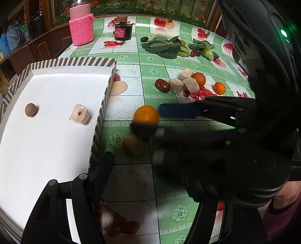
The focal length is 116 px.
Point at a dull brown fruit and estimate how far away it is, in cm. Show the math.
Pixel: (132, 144)
Opposite edges: (123, 140), (142, 150)
Span in pixels = √((142 - 123)² + (150 - 140)²) = 21 px
Physical span ≈ 2.5 cm
Distance = focal length × physical span / span in pixels = 116 × 2.5 / 21 = 13.8 cm
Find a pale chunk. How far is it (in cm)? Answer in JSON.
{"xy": [80, 114], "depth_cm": 12.6}
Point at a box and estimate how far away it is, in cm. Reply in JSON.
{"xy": [75, 62], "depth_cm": 16.8}
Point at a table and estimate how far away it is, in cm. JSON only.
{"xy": [131, 178], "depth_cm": 12.4}
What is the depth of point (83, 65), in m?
0.176
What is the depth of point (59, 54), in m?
0.232
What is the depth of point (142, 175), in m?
0.127
